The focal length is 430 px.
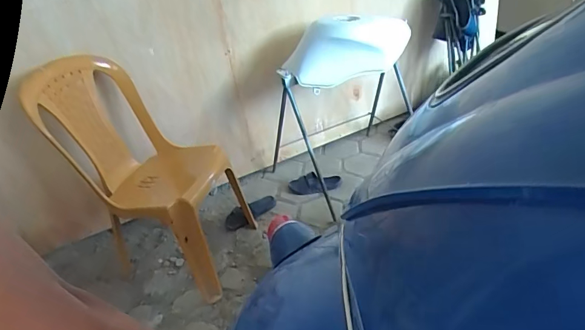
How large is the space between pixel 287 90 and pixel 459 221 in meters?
1.550

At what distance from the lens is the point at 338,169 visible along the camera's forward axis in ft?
7.084

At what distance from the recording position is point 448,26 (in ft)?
6.956

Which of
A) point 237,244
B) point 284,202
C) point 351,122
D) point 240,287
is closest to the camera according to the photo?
point 240,287

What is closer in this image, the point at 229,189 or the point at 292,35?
the point at 292,35

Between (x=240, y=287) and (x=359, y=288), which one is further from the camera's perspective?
(x=240, y=287)

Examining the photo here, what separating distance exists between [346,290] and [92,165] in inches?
51.56

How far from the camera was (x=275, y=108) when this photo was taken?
210.7 cm

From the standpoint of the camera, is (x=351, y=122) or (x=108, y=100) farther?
(x=351, y=122)

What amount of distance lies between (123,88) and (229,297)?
0.950 meters

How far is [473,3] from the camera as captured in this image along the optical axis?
208.7 cm

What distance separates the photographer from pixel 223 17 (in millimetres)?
1996

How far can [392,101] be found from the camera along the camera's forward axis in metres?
2.126

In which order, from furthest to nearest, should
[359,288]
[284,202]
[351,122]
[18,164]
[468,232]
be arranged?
[351,122], [284,202], [18,164], [359,288], [468,232]

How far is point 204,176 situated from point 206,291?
48.9cm

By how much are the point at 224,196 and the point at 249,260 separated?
0.534 meters

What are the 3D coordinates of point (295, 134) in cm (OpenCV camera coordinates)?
(1.6, -14.4, 201.6)

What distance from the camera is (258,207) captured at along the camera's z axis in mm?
1980

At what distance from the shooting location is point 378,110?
7.267 ft

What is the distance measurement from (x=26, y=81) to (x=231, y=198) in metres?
1.031

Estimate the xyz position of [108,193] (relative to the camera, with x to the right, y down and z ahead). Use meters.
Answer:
(-0.695, 0.109, 1.619)

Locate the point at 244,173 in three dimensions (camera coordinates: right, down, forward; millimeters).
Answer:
(-247, 46, 2223)

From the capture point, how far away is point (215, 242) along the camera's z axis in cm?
190.6
